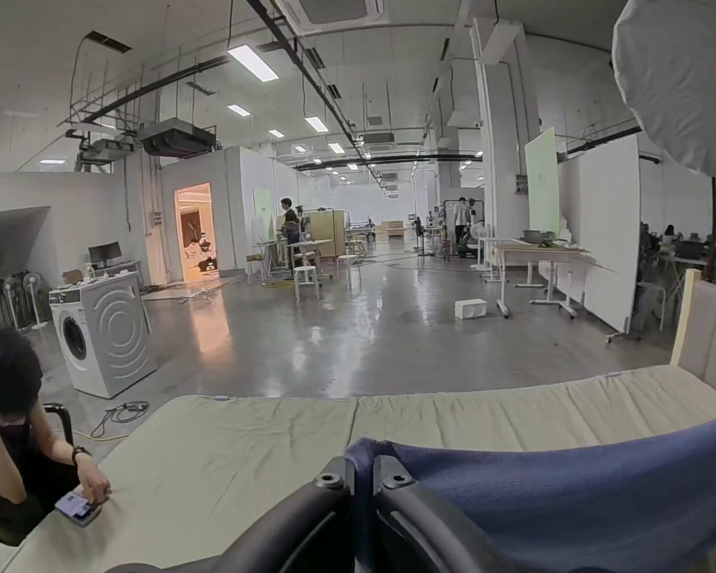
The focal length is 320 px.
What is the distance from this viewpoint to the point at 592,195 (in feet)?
8.968

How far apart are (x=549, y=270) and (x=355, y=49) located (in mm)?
5549

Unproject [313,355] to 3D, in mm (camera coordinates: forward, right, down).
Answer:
(2554, -364, 552)

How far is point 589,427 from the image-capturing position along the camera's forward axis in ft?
2.171

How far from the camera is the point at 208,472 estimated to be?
2.101 ft

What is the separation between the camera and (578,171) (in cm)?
301.0

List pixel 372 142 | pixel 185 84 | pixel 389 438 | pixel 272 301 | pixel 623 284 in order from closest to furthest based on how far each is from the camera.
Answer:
pixel 389 438
pixel 623 284
pixel 272 301
pixel 185 84
pixel 372 142

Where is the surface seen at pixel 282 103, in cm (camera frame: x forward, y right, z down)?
(654.7, -170.5, -418.6)

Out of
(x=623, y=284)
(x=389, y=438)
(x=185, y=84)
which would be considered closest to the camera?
(x=389, y=438)

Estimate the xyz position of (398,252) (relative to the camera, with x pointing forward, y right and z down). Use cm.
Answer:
(683.9, 85.4, -73.2)

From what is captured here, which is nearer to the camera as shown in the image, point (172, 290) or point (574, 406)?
point (574, 406)

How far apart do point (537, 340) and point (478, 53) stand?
15.016 ft

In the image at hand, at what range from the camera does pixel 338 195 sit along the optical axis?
7281 mm

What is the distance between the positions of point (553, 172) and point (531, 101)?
2.798 metres

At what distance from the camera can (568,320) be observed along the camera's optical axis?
9.398ft

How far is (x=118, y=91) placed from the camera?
461.0cm

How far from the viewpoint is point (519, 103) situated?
193.99 inches

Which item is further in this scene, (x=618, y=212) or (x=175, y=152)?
(x=175, y=152)

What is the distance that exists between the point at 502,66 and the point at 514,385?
5909 millimetres

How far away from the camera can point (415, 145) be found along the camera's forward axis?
712.1cm

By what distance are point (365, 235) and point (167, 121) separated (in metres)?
4.744

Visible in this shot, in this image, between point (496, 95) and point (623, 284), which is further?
point (496, 95)

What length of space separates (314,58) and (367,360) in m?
6.372
